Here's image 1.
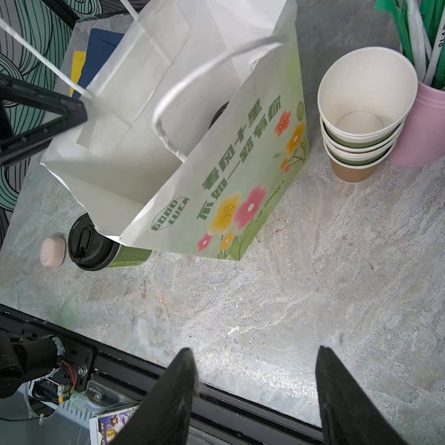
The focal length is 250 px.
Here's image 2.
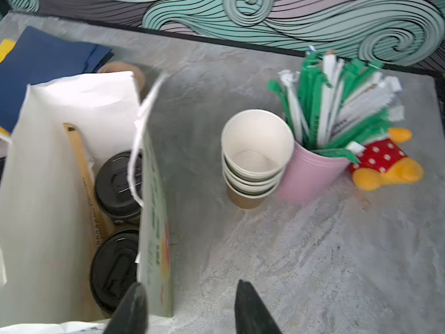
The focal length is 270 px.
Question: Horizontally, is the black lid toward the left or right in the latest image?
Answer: Left.

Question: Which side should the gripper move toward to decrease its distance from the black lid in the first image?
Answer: Left.

